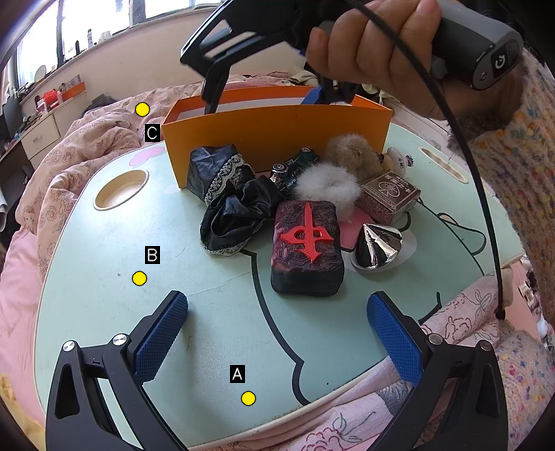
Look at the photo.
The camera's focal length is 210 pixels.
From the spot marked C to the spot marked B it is 83.3 cm.
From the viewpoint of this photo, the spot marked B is 12.3 cm away.
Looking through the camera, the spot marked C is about 61.1 cm away.
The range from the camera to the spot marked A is 7.9 cm.
